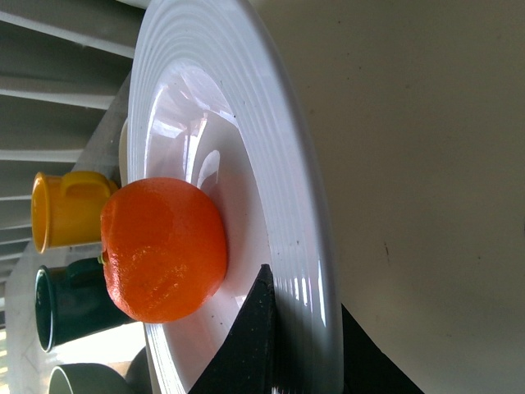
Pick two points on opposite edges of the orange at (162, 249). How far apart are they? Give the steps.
Actual size ~ 5.5 cm
Endpoints: (102, 249), (225, 249)
Size in the image = 225 - 102 = 123 px
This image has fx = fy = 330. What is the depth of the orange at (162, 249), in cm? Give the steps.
Distance from the camera = focal length * actual size / size in the image = 330 * 5.5 / 123 = 14.8 cm
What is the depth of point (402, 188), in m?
0.120
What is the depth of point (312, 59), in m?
0.147
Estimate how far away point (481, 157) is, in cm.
10.1
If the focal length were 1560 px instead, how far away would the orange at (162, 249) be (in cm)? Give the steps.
Distance from the camera = focal length * actual size / size in the image = 1560 * 5.5 / 123 = 69.8 cm
